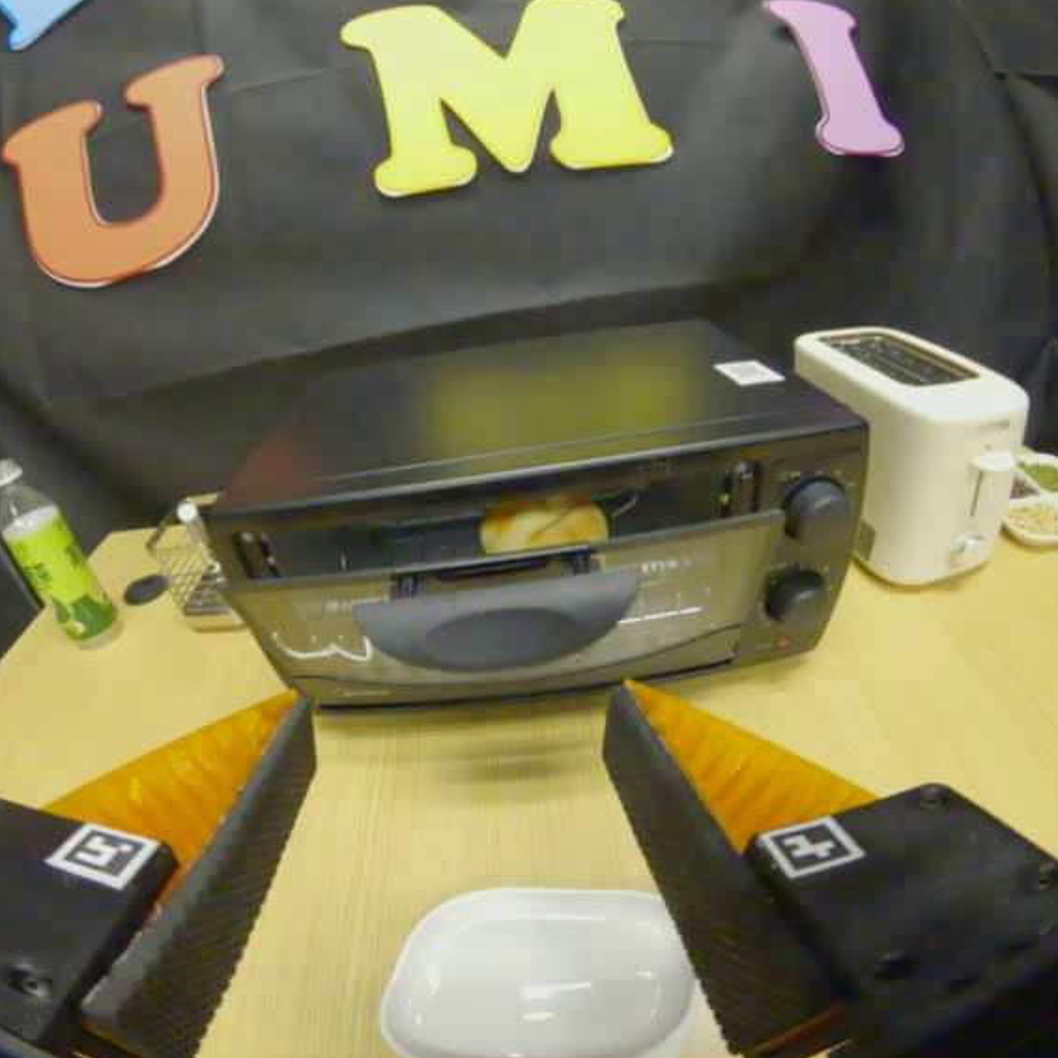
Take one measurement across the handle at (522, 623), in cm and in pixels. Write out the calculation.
Actual span ≈ 10.0 cm
Edges: (373, 643), (627, 609)
Span in pixels = √((627 - 373)² + (643 - 609)²) = 256 px
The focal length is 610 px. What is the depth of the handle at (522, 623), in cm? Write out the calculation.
Depth = focal length × actual span / span in pixels = 610 × 10.0 / 256 = 23.8 cm
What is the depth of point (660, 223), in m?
0.598
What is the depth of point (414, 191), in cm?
59.0
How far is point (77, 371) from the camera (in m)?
0.636
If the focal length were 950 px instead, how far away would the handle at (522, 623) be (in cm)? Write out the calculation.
Depth = focal length × actual span / span in pixels = 950 × 10.0 / 256 = 37.1 cm
